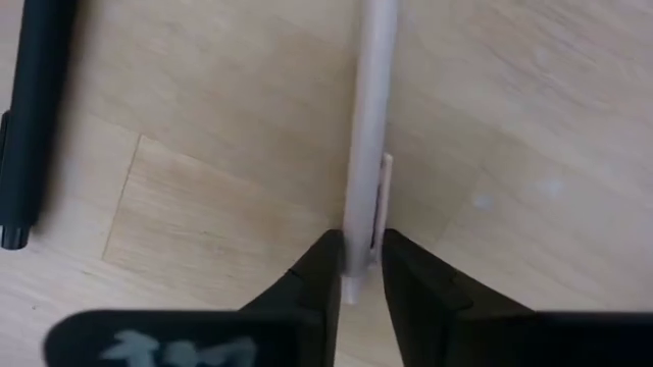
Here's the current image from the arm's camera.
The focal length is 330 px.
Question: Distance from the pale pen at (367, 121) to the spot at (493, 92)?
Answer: 3.3 centimeters

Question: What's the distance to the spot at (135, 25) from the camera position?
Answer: 7.7 centimeters

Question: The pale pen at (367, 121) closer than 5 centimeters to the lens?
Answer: no

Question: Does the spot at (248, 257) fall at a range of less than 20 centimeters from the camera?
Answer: yes

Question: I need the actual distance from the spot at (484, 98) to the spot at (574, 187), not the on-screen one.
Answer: 3.8 centimeters

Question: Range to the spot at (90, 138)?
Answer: 8.5 centimeters

